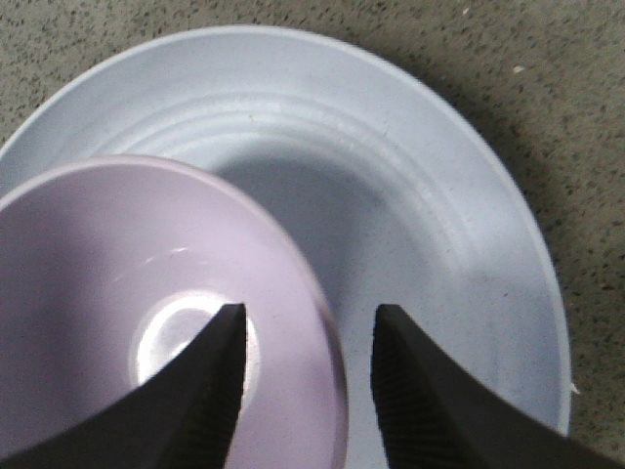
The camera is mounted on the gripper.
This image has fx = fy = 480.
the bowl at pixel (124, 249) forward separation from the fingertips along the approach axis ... 4.6cm
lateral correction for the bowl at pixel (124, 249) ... Left
